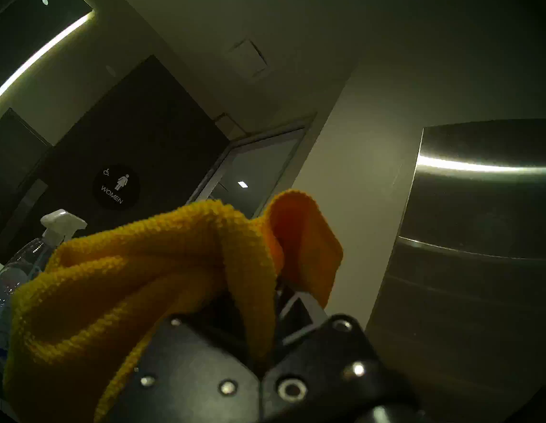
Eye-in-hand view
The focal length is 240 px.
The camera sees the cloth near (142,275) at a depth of 7 centimeters.
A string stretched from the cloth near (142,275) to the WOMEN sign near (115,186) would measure 164 centimeters.
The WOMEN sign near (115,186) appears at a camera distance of 138 centimeters.
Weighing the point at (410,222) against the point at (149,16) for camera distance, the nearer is the point at (410,222).
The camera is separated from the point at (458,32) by 56 centimeters.
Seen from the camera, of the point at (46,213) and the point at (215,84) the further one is the point at (215,84).
